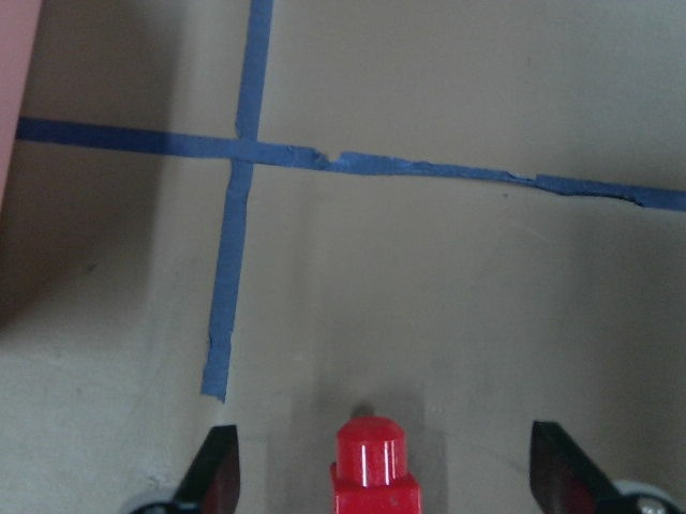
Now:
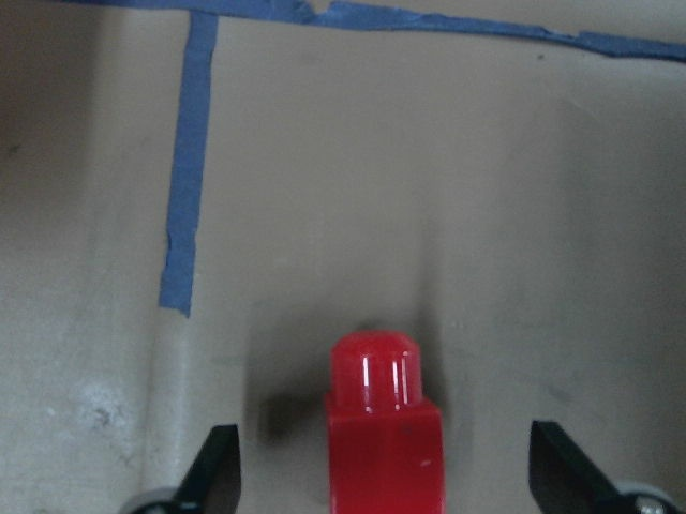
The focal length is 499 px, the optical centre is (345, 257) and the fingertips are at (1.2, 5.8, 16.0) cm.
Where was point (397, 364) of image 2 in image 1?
[387, 447]
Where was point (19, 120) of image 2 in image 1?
[95, 245]
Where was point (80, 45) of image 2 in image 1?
[144, 186]
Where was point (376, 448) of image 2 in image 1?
out of view
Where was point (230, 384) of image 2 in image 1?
[256, 458]
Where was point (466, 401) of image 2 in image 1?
[443, 472]
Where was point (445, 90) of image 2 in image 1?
[429, 222]
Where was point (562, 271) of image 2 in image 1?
[520, 366]
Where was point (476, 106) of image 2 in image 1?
[454, 234]
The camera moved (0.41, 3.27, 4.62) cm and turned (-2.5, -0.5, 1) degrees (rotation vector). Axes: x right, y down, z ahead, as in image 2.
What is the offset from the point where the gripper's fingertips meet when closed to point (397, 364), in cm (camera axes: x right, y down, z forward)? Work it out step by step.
Same point in image 1: (387, 447)
Lens distortion: small
Corrected for the turn = (387, 447) rotated by (2.5, 0.5, -1) degrees = (394, 422)
Shift in y = 422 − 364 = 58 px
Pixels from centre = 422 − 257 = 165 px
Depth = (focal length × move down − pixels from centre × move ahead) ÷ shift = (499 × 3.27 − 165 × 4.62) ÷ 58 = (1631.73 − 762.3) ÷ 58 = 869.43 ÷ 58 = 15.0 cm
Right of the camera = (x − centre x) × depth ÷ focal length = (397 − 345) × 15.0 ÷ 499 = 1.6 cm
Down from the camera = (y − centre y) × depth ÷ focal length = (364 − 257) × 15.0 ÷ 499 = 3.2 cm
From the fingertips = (right, down, depth) − fingertips = (1.6, 3.2, 15.0) − (1.2, 5.8, 16.0) = (0.4, -2.6, -1.0) cm
If I closed now, would that point be between the fingertips? no
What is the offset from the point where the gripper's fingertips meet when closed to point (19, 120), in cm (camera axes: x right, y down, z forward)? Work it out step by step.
Same point in image 1: (95, 245)
Lens distortion: small
Corrected for the turn = (95, 245) rotated by (2.5, 0.5, -1) degrees = (100, 228)
Shift in y = 228 − 120 = 108 px
Pixels from centre = 228 − 257 = -29 px
Depth = (focal length × move down − pixels from centre × move ahead) ÷ shift = (499 × 3.27 − (-29) × 4.62) ÷ 108 = (1631.73 − (-133.98)) ÷ 108 = 1765.71 ÷ 108 = 16.3 cm
Right of the camera = (x − centre x) × depth ÷ focal length = (19 − 345) × 16.3 ÷ 499 = -10.6 cm
Down from the camera = (y − centre y) × depth ÷ focal length = (120 − 257) × 16.3 ÷ 499 = -4.5 cm
From the fingertips = (right, down, depth) − fingertips = (-10.6, -4.5, 16.3) − (1.2, 5.8, 16.0) = (-11.8, -10.3, 0.3) cm
If I closed now, would that point be between the fingertips? no
